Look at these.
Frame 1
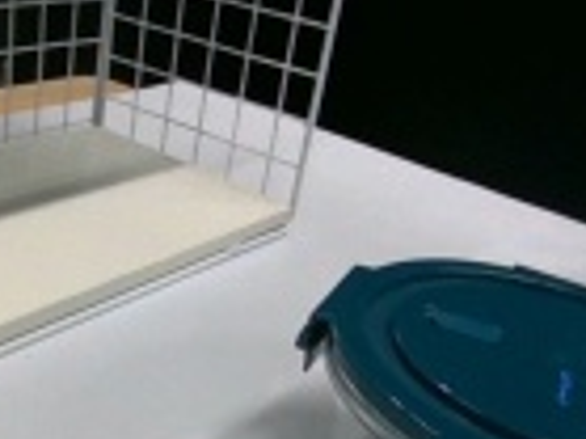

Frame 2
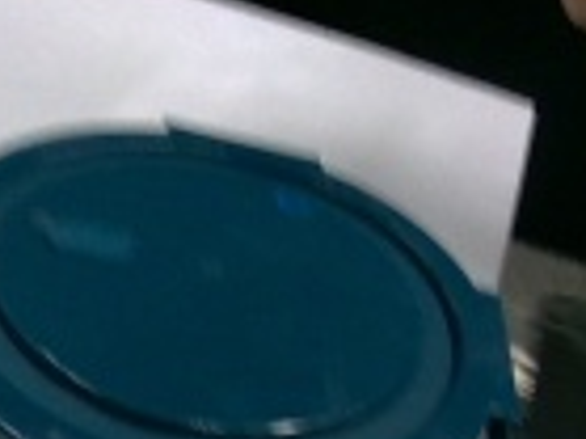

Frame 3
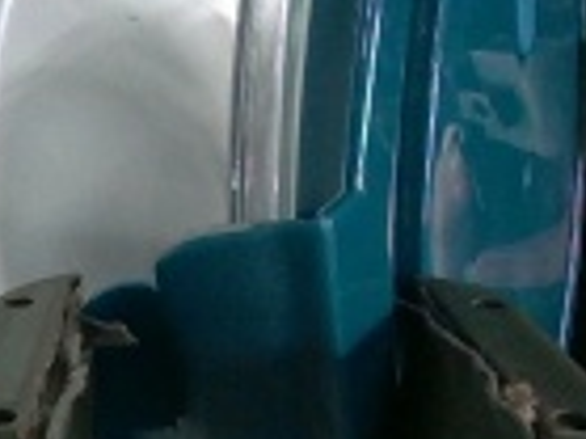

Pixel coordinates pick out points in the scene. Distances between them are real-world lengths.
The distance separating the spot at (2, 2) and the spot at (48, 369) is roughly 12.3 centimeters.
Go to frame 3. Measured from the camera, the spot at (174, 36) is 23.5 centimeters away.
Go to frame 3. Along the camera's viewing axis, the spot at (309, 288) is 9.1 centimeters out.
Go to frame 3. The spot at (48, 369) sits 8.2 centimeters from the camera.
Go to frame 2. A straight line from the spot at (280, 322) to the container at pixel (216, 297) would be 1.6 centimeters long.
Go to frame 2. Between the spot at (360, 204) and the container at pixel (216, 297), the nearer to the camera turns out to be the container at pixel (216, 297).
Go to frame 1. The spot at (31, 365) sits 35.4 centimeters from the camera.
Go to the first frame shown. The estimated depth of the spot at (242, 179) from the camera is 60.1 centimeters.
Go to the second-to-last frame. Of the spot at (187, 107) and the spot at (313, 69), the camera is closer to the spot at (187, 107).
